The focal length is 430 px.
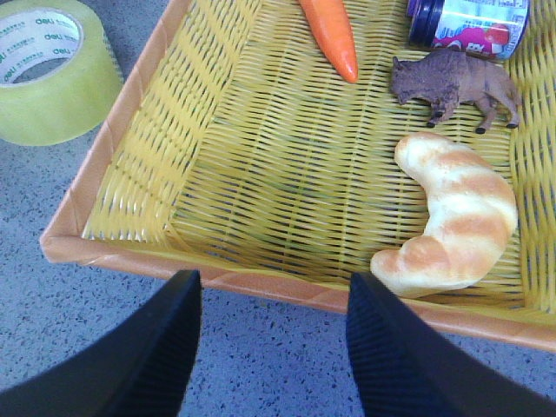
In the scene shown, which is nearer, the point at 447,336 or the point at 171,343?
the point at 171,343

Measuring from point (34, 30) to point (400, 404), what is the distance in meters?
0.383

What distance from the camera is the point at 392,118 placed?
0.321m

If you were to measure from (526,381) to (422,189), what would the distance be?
4.94 inches

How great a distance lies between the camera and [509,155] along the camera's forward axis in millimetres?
302

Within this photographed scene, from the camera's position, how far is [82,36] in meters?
0.315

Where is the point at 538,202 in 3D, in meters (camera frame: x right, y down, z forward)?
(0.165, 0.003, 0.271)

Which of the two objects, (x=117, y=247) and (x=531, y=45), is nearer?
(x=117, y=247)

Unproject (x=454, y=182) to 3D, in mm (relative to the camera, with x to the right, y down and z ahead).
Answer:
(106, -9, 254)

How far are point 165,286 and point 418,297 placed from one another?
7.45 inches

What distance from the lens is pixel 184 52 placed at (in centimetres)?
28.3

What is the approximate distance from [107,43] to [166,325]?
298 millimetres

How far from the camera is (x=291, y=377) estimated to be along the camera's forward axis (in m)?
0.243

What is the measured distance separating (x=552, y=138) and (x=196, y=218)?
0.776ft

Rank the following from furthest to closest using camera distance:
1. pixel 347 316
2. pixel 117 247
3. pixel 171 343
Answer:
pixel 117 247 > pixel 347 316 > pixel 171 343

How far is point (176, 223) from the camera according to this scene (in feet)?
0.915

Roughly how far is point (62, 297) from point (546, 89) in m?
0.348

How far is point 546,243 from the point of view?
254 millimetres

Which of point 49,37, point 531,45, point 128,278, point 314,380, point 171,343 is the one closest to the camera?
point 171,343

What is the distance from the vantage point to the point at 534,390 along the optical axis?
0.785 ft

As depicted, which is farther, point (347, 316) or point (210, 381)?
point (210, 381)

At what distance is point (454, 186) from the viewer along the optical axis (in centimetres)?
25.3

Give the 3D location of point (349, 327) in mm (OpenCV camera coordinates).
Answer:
(19, 32, 107)
